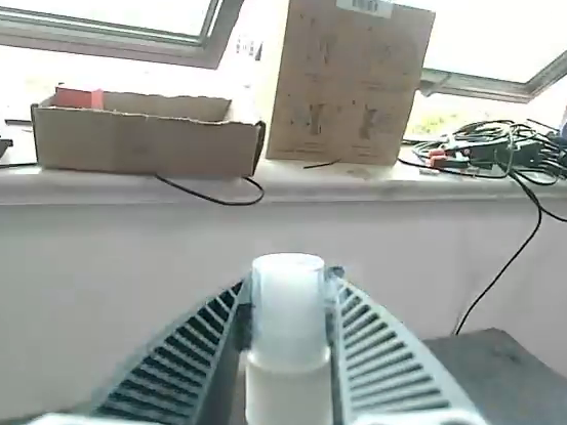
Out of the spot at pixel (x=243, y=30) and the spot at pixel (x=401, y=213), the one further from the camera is the spot at pixel (x=243, y=30).
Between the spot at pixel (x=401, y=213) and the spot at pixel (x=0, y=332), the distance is 45.5 cm.
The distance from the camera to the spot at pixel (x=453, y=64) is 112.4 cm.
